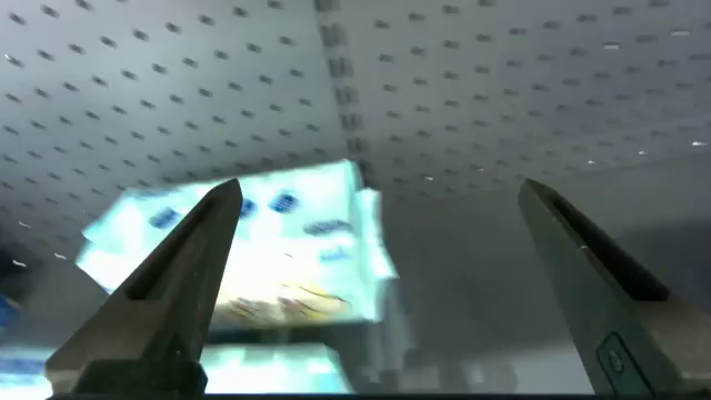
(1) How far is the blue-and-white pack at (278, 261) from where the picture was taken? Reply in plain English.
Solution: 25.5 centimeters.
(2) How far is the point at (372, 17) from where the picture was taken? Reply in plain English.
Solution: 28.2 centimeters.
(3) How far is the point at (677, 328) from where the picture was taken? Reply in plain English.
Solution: 7.2 centimeters.
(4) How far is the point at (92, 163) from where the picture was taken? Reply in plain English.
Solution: 33.9 centimeters.
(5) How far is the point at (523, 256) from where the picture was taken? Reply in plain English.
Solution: 32.7 centimeters.
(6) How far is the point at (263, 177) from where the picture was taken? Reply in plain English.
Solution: 31.3 centimeters.
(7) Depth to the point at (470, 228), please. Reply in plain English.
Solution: It's roughly 36.2 centimeters from the lens.
